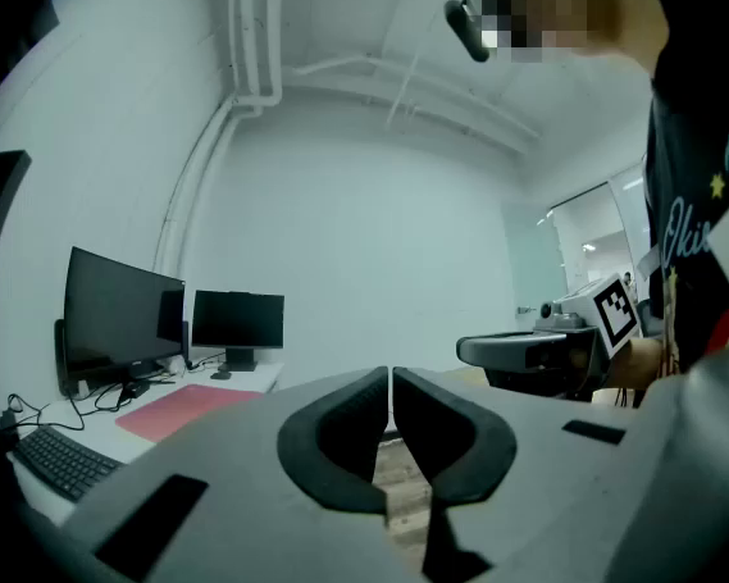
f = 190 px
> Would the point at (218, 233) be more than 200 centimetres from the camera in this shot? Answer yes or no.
No
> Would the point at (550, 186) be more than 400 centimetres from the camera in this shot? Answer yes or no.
No
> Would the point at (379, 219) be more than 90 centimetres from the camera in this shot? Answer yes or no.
Yes
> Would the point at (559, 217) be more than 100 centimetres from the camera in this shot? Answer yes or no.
Yes
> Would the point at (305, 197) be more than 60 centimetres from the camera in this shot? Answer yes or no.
Yes
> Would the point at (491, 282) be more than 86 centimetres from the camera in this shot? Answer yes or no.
Yes
